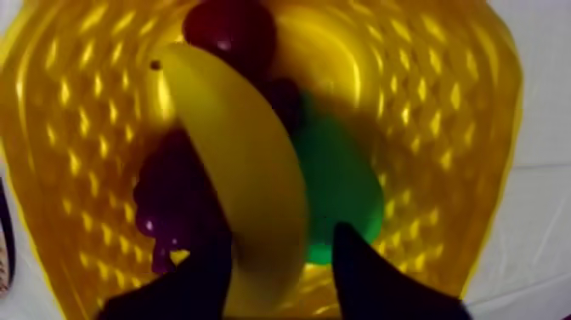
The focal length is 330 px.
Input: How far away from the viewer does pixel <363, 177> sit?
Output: 164 mm, roughly.
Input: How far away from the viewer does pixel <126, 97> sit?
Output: 153 mm, roughly.
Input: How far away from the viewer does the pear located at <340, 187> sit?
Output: 159 mm, roughly.
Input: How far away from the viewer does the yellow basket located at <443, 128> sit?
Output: 143 mm, roughly.
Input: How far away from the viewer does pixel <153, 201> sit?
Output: 151 mm, roughly.
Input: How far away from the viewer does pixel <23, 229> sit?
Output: 198 mm, roughly.
